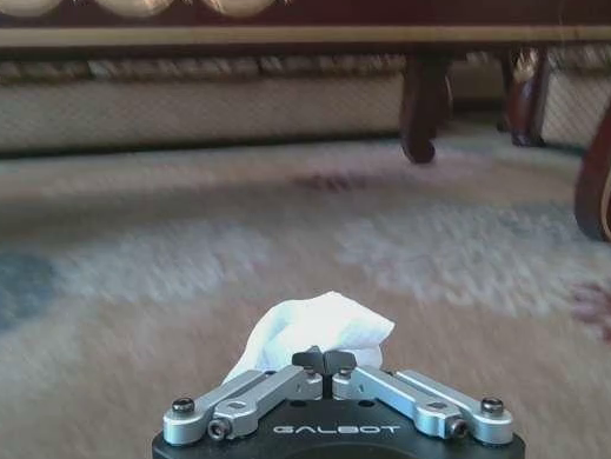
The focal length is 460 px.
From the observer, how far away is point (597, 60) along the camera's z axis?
1.278 metres

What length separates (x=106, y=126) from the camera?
5.105 feet

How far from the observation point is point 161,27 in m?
0.505

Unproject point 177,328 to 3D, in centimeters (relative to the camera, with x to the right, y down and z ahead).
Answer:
(-14.6, 11.3, 51.5)

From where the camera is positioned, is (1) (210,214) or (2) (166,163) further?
(2) (166,163)

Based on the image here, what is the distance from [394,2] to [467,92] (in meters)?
2.297

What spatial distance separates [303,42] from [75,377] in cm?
43.7

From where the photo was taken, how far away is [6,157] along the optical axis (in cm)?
154.9

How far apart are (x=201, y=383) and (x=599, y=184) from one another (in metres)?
0.664

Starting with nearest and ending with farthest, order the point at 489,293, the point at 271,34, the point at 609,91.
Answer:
1. the point at 271,34
2. the point at 489,293
3. the point at 609,91

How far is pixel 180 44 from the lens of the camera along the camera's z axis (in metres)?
0.518

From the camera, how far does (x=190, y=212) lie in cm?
95.4

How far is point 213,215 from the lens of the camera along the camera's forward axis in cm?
92.3

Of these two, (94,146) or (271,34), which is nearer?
(271,34)

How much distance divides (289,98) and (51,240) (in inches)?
41.70

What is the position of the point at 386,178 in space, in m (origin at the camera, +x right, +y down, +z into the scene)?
(0.212, -0.133, 1.221)

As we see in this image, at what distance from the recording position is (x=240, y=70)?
158.1 cm

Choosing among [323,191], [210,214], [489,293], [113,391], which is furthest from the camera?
[323,191]

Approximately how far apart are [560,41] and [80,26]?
23.81 inches

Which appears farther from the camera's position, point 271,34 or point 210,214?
point 210,214

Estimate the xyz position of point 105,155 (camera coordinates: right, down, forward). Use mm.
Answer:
(-706, -259, 1624)

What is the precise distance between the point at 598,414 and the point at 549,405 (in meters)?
0.037

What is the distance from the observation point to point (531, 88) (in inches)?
61.32
